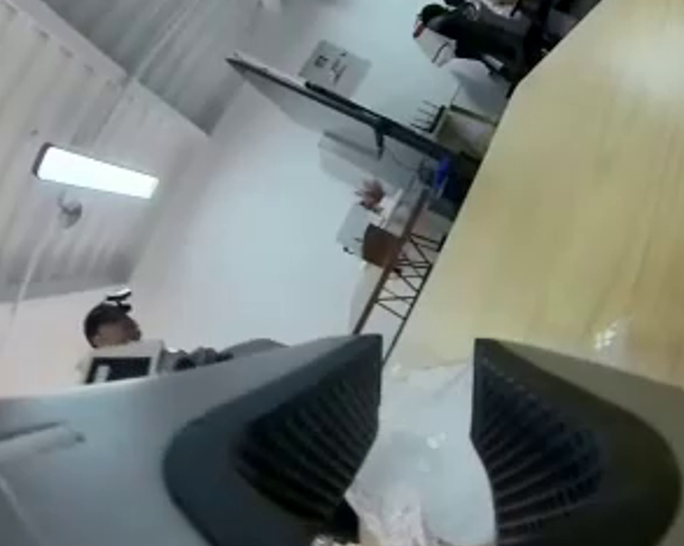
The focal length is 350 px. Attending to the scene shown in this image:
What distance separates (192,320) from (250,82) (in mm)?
2684

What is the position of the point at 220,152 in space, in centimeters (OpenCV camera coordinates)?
(-127.5, -115.8, 347.4)

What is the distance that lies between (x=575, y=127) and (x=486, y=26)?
2.179 meters

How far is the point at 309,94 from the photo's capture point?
4.194ft

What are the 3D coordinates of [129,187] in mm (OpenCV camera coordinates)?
(-1592, -539, 2485)

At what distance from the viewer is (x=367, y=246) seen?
5.175 ft

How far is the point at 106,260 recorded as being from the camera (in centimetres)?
340.9

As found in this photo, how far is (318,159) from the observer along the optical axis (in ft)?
11.054

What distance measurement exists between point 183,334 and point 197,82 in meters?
2.456

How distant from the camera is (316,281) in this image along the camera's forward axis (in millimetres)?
3471

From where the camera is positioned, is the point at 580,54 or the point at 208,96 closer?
the point at 580,54

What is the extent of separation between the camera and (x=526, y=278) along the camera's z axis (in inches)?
9.43

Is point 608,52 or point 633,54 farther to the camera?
point 608,52

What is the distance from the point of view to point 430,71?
306.9cm

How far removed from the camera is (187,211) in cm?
354.2

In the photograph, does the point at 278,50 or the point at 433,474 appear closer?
the point at 433,474

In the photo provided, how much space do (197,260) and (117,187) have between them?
1.295 metres
